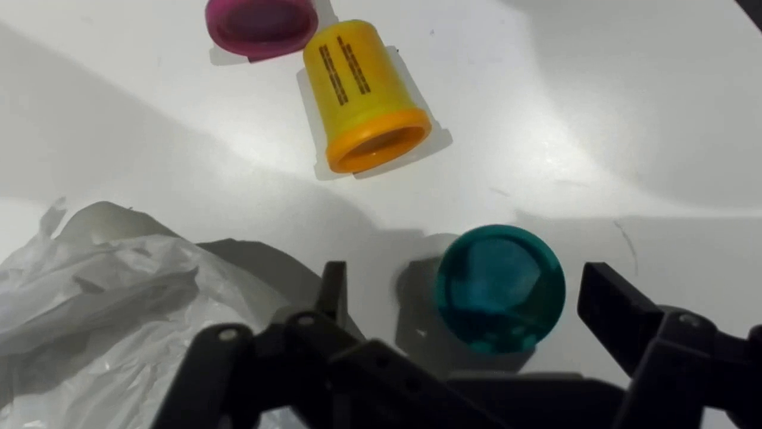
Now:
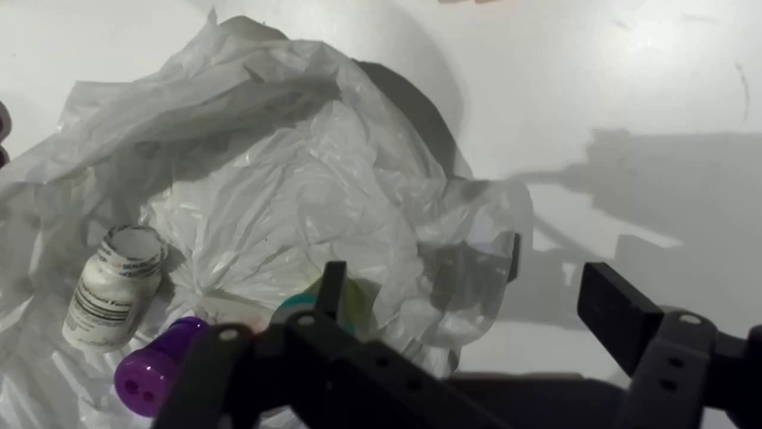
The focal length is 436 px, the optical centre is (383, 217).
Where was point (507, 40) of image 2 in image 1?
[392, 211]
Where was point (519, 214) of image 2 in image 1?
hidden
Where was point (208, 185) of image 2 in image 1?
[59, 397]
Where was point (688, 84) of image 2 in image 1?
[575, 243]
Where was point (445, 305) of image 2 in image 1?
out of view
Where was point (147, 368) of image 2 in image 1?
out of view
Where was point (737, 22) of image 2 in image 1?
[606, 184]
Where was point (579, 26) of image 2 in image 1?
[460, 194]
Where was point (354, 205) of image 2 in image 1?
hidden
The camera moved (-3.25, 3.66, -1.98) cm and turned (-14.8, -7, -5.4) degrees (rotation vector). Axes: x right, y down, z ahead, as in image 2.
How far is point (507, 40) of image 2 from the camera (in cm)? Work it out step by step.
Same point in image 1: (392, 211)
Lens distortion: small
With the camera's turn undone = (392, 211) rotated by (14.8, 7, 5.4) degrees = (453, 98)
Shift in y = 98 - 40 = 58 px
Pixels from centre = 98 - 217 = -119 px
Depth = (focal length * move down - pixels from centre * move ahead) / shift = (436 * 3.66 - (-119) * (-1.98)) / 58 = (1595.76 - 235.62) / 58 = 1360.14 / 58 = 23.5 cm
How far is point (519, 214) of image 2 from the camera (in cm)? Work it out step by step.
Same point in image 1: hidden, so can't triangulate
Depth ≈ 26.1 cm
